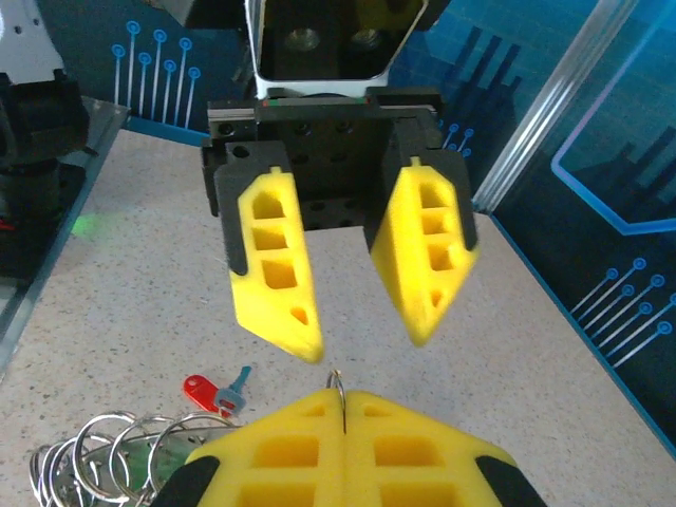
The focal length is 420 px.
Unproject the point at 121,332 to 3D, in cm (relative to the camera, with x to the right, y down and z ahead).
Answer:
(-19.4, 6.6, 36.6)

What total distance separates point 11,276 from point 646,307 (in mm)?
777

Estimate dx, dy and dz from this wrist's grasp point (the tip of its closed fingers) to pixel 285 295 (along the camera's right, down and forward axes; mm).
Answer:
(-18, -23, 38)

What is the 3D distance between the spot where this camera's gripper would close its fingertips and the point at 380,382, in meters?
0.35

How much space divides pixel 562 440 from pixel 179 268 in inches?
18.29

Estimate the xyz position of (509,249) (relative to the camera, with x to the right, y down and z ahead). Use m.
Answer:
(0.325, -0.015, 0.789)

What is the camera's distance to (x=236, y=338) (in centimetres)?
40.6

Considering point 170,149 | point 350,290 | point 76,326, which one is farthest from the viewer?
point 170,149

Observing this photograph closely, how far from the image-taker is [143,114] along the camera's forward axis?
2.269 ft

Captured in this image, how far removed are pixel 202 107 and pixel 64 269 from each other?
409 millimetres

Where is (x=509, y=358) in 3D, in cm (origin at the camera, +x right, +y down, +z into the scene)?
(22.1, 13.1, 53.5)

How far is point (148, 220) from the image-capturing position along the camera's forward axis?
48.9 centimetres

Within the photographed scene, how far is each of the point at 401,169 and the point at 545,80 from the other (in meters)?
0.79

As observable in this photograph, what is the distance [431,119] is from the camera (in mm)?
167

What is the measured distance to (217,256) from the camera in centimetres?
48.5

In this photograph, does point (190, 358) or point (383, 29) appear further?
point (190, 358)

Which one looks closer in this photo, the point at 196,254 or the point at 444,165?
the point at 444,165

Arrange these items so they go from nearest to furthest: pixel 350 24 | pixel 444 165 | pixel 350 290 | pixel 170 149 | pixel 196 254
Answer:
1. pixel 350 24
2. pixel 444 165
3. pixel 196 254
4. pixel 350 290
5. pixel 170 149

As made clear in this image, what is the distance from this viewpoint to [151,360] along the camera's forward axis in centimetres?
35.6

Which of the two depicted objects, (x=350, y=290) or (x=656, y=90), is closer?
(x=350, y=290)

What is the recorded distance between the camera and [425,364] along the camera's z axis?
1.546 ft

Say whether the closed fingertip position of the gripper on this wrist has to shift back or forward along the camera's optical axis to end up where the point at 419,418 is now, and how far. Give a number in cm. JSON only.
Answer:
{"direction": "back", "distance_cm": 1.8}

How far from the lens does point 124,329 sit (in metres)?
0.37

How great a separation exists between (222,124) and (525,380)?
495 millimetres

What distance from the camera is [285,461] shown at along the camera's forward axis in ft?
0.24

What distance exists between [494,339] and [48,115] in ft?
1.81

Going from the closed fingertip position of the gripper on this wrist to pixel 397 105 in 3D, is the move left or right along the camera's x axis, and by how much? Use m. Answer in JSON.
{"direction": "right", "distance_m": 0.023}
